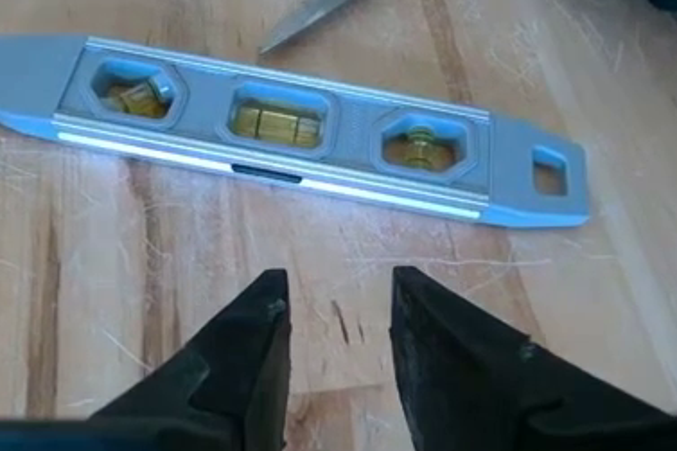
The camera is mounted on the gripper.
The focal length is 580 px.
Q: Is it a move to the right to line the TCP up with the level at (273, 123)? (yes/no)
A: no
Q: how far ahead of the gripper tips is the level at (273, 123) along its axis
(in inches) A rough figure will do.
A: ~4 in
